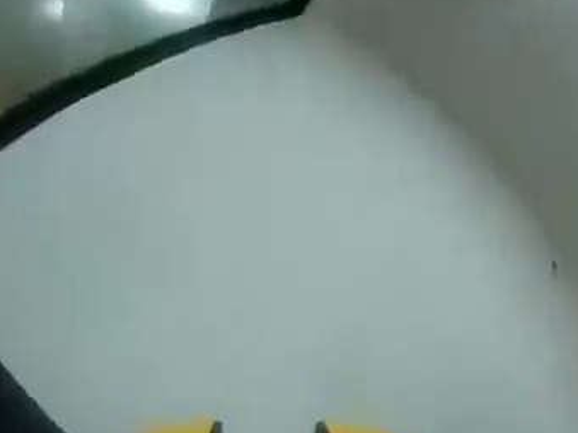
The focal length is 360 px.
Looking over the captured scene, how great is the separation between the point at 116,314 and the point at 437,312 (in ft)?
2.547

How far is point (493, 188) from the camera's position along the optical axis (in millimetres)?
1384

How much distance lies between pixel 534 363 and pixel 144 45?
1611 millimetres

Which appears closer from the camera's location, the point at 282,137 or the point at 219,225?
the point at 219,225

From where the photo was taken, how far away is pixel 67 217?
610 millimetres

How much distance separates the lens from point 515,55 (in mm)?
1122

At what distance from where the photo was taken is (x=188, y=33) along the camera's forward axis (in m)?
0.982

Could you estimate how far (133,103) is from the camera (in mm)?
812

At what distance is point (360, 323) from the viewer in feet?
2.514

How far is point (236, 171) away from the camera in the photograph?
0.832 m

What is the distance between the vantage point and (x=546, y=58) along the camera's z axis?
104.8cm

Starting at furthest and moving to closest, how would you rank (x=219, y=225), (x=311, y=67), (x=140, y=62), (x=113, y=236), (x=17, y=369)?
(x=311, y=67)
(x=140, y=62)
(x=219, y=225)
(x=113, y=236)
(x=17, y=369)

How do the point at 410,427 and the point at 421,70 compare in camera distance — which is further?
the point at 421,70

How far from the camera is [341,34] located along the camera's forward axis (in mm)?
1455

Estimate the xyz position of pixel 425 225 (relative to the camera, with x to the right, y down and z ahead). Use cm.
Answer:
(41.0, 2.1, 103.2)

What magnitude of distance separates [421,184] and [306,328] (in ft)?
2.195

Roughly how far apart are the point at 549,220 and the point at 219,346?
1.665m

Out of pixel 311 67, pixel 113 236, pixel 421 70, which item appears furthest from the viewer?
pixel 421 70

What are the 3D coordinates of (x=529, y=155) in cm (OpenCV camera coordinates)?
(107.3, -30.5, 134.3)

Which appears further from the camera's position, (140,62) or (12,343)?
(140,62)

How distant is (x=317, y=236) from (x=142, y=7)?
28.47 inches

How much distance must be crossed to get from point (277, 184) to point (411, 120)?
29.47 inches

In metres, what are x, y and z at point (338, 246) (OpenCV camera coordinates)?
(0.117, 0.069, 0.845)
